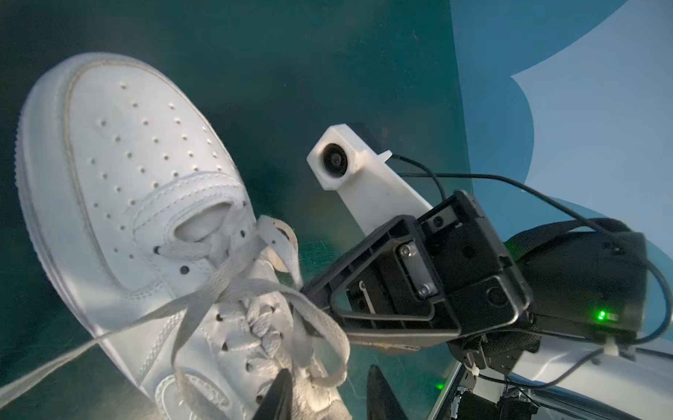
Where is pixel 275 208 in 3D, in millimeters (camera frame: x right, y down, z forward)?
(-55, 0, 218)

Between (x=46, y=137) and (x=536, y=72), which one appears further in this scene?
(x=536, y=72)

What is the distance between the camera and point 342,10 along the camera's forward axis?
29.0cm

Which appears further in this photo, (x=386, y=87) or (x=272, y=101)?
(x=386, y=87)

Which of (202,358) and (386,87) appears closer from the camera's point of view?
(202,358)

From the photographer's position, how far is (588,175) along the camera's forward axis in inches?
18.55

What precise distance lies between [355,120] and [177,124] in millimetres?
207

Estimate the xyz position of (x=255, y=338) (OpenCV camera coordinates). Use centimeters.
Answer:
(-3.8, 5.7, 11.1)

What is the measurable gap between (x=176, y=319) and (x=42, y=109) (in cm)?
9.9

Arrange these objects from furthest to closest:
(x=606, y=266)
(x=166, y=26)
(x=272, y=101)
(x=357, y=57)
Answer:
(x=357, y=57) → (x=272, y=101) → (x=166, y=26) → (x=606, y=266)

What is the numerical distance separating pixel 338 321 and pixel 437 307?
0.182 feet

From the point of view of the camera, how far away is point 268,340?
0.111 meters

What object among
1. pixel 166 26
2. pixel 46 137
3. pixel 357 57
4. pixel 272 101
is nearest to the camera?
pixel 46 137

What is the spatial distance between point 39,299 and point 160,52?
0.152m

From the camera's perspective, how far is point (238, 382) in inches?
4.19

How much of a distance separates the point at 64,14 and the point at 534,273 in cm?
31.0

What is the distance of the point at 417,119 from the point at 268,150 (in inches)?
10.68

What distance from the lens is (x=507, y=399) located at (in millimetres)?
413

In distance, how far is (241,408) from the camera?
4.12 inches

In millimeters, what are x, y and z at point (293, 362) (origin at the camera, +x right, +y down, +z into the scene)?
(-20, 67, 110)

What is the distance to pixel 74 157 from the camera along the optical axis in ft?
0.342

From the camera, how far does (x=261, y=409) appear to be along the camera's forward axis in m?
0.067

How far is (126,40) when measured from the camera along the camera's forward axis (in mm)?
156
